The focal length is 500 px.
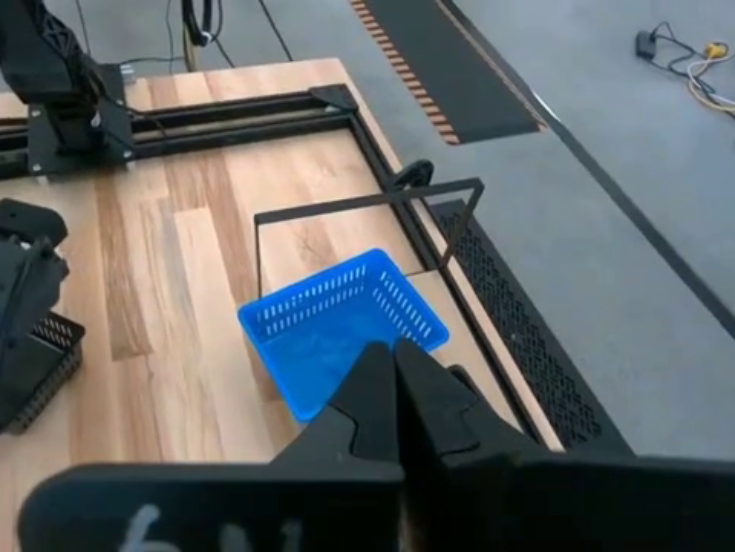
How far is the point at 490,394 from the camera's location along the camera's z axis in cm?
46.3

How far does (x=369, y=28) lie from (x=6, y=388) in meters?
2.678

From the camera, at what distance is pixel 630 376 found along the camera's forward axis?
159.7cm

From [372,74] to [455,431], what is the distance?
253.8 cm

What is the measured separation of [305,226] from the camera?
24.35 inches

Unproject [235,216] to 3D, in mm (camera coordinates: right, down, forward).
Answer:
(-166, -74, 608)

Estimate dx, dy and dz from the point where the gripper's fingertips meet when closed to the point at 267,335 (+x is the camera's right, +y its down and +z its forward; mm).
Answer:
(-98, 36, 349)

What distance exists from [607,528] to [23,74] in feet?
2.076

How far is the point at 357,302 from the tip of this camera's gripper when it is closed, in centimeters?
39.5

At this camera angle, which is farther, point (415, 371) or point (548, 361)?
point (548, 361)

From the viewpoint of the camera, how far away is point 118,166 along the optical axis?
2.050 ft

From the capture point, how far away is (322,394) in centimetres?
44.8

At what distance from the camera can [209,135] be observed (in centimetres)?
66.0

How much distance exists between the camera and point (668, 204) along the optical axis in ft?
6.953

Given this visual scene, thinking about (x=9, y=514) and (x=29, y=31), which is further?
(x=29, y=31)

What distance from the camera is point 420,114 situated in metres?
2.257

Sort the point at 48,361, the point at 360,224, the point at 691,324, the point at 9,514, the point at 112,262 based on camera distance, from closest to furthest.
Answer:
the point at 9,514 < the point at 48,361 < the point at 112,262 < the point at 360,224 < the point at 691,324

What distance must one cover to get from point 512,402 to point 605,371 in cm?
126.9

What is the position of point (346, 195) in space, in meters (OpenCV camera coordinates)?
(-0.029, -0.107, 0.658)

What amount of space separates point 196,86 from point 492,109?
1893 millimetres

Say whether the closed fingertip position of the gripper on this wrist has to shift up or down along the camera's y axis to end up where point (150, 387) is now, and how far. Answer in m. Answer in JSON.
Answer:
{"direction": "down", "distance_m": 0.090}

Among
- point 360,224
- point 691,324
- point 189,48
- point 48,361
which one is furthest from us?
point 691,324

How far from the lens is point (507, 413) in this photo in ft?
1.509

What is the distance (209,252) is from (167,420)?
0.202 meters

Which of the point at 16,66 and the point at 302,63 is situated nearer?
the point at 16,66

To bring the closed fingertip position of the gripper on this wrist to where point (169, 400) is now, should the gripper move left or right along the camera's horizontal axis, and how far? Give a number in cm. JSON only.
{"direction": "left", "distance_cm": 19.6}

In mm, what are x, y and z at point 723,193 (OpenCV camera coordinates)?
(1526, -353, 2210)
